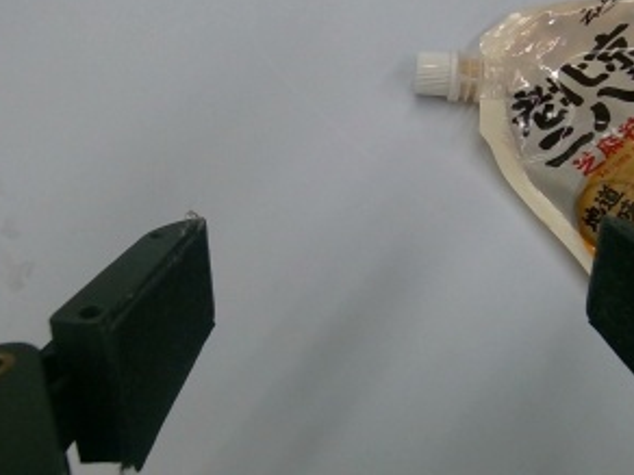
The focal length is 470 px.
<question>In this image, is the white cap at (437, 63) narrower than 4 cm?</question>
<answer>yep</answer>
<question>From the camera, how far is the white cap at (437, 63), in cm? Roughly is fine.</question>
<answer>19</answer>
